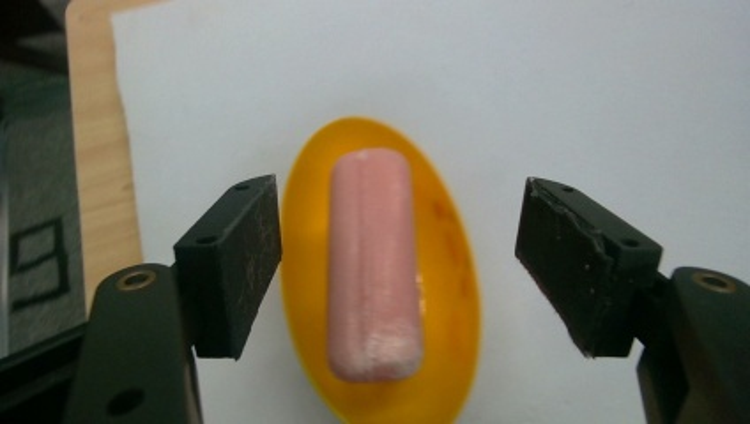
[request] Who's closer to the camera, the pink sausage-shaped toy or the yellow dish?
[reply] pink sausage-shaped toy
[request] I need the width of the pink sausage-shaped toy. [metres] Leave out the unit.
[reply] 0.026
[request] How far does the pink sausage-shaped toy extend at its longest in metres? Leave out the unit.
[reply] 0.074
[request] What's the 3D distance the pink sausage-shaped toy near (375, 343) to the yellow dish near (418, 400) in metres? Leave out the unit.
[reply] 0.042
